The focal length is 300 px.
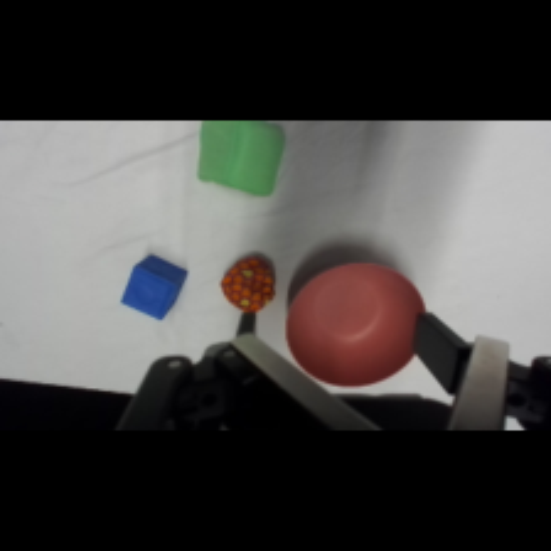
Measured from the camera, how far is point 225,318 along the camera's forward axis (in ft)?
1.451

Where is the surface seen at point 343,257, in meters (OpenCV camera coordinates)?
(0.091, -0.031, 0.410)

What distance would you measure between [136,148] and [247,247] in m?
0.182

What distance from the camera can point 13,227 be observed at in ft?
1.313

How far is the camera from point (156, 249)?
408 mm

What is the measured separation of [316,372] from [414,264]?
20.2 centimetres

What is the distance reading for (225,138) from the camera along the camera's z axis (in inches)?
12.82

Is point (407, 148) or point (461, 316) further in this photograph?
point (461, 316)

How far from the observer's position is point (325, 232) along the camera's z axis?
0.399 meters

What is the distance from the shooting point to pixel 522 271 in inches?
16.32

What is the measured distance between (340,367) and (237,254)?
0.707 feet

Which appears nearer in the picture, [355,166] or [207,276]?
[355,166]

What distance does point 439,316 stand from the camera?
437mm

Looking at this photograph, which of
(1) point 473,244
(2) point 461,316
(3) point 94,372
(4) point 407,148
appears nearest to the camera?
(4) point 407,148

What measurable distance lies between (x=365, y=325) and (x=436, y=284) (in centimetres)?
11.6

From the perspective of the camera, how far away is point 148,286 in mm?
372

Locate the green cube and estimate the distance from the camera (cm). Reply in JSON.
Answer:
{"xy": [242, 156], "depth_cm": 32.5}

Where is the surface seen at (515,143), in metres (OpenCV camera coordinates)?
(0.291, -0.166, 0.363)
